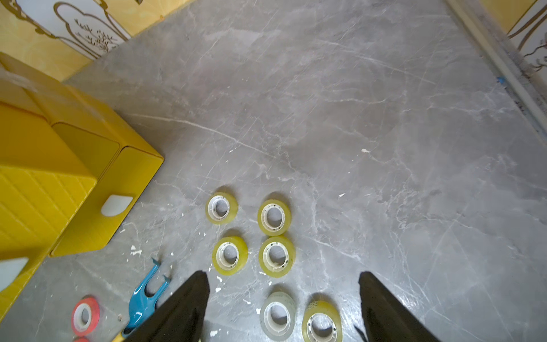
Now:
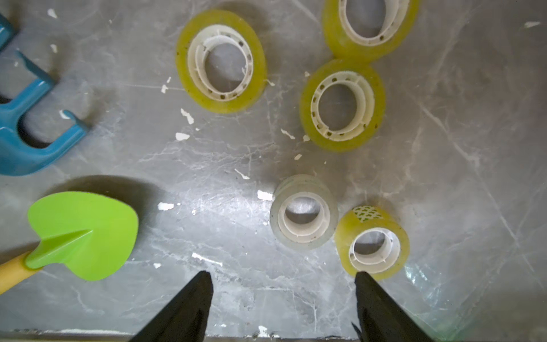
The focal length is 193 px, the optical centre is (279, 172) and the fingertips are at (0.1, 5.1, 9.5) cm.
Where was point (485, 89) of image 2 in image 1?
[339, 224]
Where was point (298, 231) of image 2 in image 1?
[280, 329]
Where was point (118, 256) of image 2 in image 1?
out of view
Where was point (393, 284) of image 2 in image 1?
out of view
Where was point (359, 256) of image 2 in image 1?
[318, 337]
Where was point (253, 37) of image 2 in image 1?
[236, 242]
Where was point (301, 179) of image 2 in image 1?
[274, 296]
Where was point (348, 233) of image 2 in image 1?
[306, 319]
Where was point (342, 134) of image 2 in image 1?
[281, 267]
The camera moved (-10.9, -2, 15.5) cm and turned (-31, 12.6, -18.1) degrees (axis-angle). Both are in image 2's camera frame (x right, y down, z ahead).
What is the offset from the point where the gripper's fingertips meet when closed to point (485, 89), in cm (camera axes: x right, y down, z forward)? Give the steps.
In image 1: (339, 224)
Lens distortion: small
Without the rotation = (339, 224) rotated by (31, -12.6, 18.1) degrees = (292, 127)
Parallax in x = 292 - 485 = -193 px
Pixels from centre = 292 - 279 = 13 px
Depth = (focal length * move right - pixels from centre * move ahead) / parallax = (193 * (-10.9) - 13 * 15.5) / (-193) = (-2103.7 - 201.5) / (-193) = -2305.2 / (-193) = 11.9 cm
Right of the camera ~ 12.8 cm
Down from the camera ~ -4.8 cm
From the fingertips = (right, down, depth) - fingertips = (12.8, -4.8, 11.9) - (0.1, 5.1, 9.5) = (12.7, -9.9, 2.4) cm
Is that point where the fingertips would close? no
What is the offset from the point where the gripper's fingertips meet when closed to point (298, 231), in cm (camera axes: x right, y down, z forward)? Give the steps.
In image 1: (280, 329)
Lens distortion: small
Without the rotation = (280, 329) rotated by (31, -12.6, 18.1) degrees = (215, 192)
Parallax in x = 215 - 298 = -83 px
Pixels from centre = 215 - 279 = -64 px
Depth = (focal length * move right - pixels from centre * move ahead) / parallax = (193 * (-10.9) - (-64) * 15.5) / (-83) = (-2103.7 - (-992)) / (-83) = -1111.7 / (-83) = 13.4 cm
Right of the camera ~ 1.4 cm
Down from the camera ~ 3.8 cm
From the fingertips = (right, down, depth) - fingertips = (1.4, 3.8, 13.4) - (0.1, 5.1, 9.5) = (1.3, -1.3, 3.9) cm
Is that point where the fingertips would close? no
